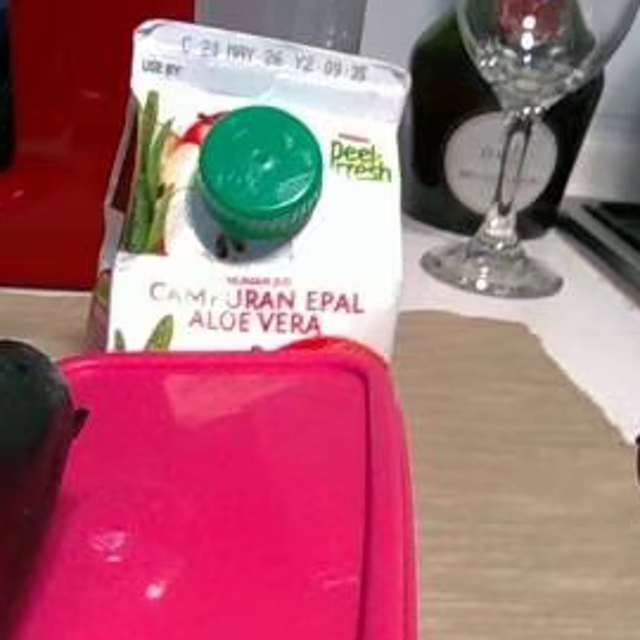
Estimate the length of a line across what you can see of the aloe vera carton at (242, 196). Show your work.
Physical size ≈ 7.1 cm
Edges: (111, 181), (398, 215)
Size in pixels = √((398 − 111)² + (215 − 181)²) = 289 px
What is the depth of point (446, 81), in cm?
47.4
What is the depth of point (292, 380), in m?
0.160
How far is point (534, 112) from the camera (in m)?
0.424
